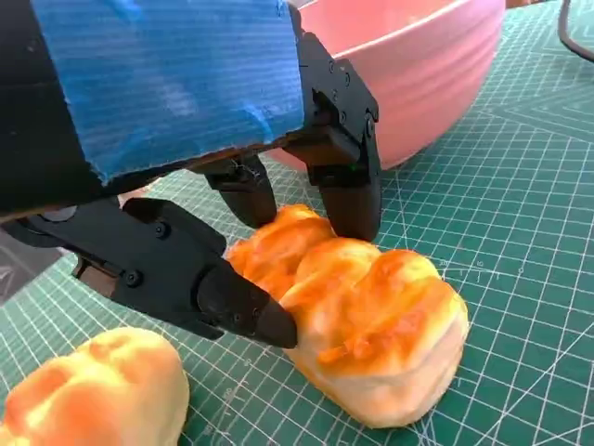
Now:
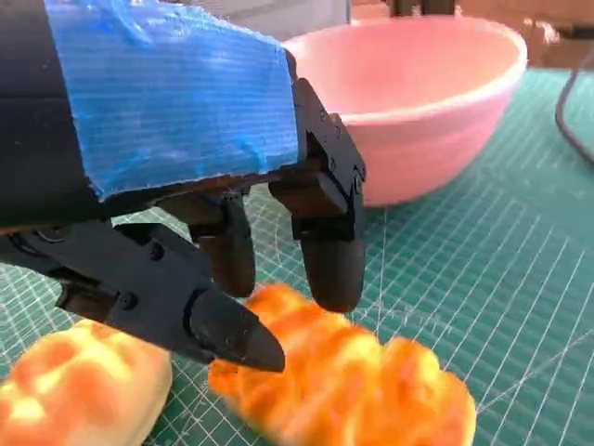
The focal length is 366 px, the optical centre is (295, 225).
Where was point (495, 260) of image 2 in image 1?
[531, 191]
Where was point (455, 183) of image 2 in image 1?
[465, 128]
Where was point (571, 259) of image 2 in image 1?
out of view
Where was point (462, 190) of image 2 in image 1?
[475, 132]
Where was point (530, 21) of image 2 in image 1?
out of view
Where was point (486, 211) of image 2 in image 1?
[507, 145]
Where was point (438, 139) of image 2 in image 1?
[434, 63]
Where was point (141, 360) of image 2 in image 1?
[146, 373]
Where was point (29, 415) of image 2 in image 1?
out of view
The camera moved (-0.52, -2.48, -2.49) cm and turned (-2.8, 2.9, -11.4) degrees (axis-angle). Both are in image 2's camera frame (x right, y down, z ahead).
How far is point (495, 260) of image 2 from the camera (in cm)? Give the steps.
Same point in image 1: (531, 191)
Lens distortion: small
Without the rotation = (531, 191) rotated by (2.8, -2.9, 11.4) degrees = (510, 219)
Disparity in y = 219 − 260 = -41 px
Pixels from centre = 219 − 225 = -6 px
Depth = (focal length × move down − pixels from centre × move ahead) / disparity = (366 × (-2.48) − (-6) × (-2.49)) / (-41) = (-907.68 − 14.94) / (-41) = -922.62 / (-41) = 22.5 cm
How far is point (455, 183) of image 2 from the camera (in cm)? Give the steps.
Same point in image 1: (465, 128)
Lens distortion: small
Without the rotation = (465, 128) rotated by (2.8, -2.9, 11.4) degrees = (462, 145)
Disparity in y = 145 − 183 = -38 px
Pixels from centre = 145 − 225 = -80 px
Depth = (focal length × move down − pixels from centre × move ahead) / disparity = (366 × (-2.48) − (-80) × (-2.49)) / (-38) = (-907.68 − 199.2) / (-38) = -1106.88 / (-38) = 29.1 cm
